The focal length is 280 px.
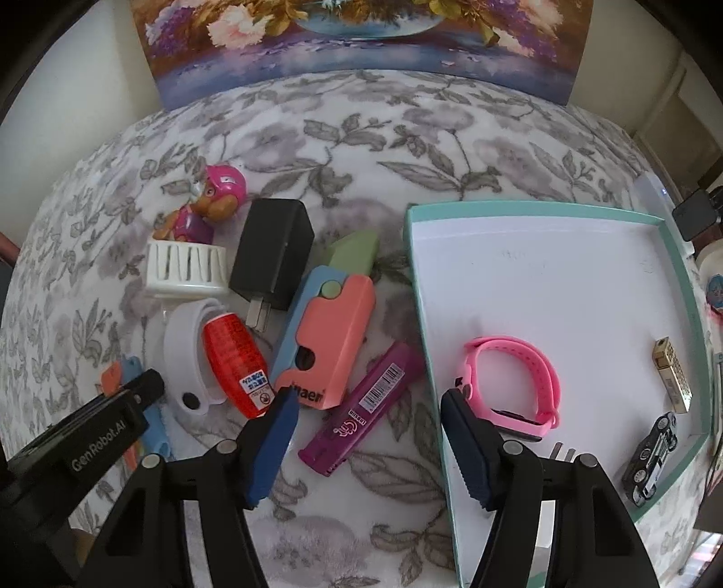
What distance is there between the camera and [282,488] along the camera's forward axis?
0.424 feet

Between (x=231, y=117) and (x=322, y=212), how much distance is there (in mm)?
201

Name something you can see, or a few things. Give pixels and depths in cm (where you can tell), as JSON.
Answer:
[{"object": "flower painting", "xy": [361, 35]}, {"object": "toy car", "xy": [651, 457]}, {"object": "white band", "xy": [185, 353]}, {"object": "purple lead case", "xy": [361, 407], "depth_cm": 13.2}, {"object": "pink watch band", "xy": [515, 380]}, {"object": "gold lighter", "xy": [673, 380]}]

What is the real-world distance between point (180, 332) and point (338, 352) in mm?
77

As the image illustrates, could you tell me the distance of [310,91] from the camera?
8.95 inches

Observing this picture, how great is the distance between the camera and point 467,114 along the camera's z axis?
0.685ft

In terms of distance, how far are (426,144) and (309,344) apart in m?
0.186

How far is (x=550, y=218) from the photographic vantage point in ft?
0.503

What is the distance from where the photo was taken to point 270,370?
0.428ft

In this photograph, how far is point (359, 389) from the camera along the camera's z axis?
13.5cm

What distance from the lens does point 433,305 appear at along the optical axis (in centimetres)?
15.3

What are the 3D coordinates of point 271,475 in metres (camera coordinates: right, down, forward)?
(-0.030, 0.050, 0.075)

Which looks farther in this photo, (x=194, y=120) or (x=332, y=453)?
(x=194, y=120)

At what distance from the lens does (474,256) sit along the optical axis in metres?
0.160

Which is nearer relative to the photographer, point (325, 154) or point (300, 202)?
point (300, 202)

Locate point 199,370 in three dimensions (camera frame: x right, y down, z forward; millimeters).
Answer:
(-80, 25, 114)

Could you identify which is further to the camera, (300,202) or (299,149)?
(299,149)

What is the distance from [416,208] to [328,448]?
0.131 m
